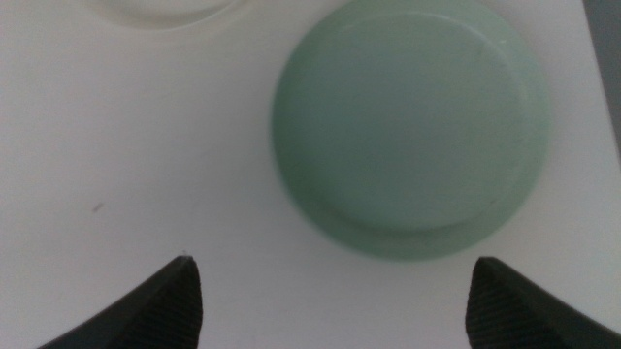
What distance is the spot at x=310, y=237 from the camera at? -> 29.7 centimeters
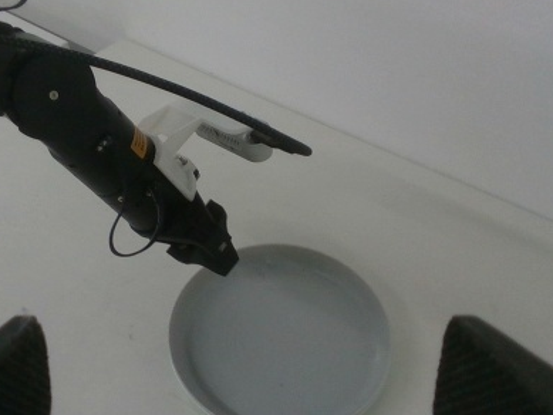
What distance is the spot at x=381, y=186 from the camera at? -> 72.0 centimeters
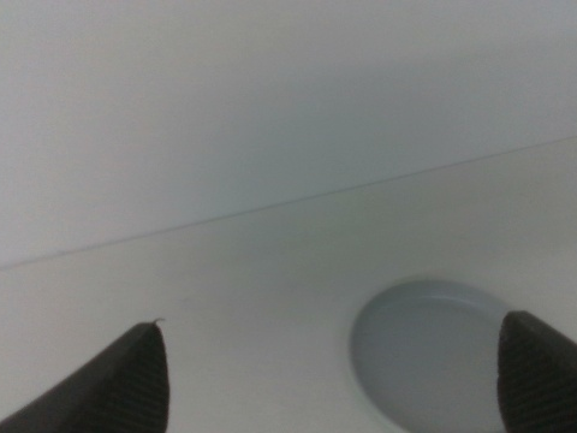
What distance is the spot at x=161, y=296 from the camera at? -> 59.6 centimeters
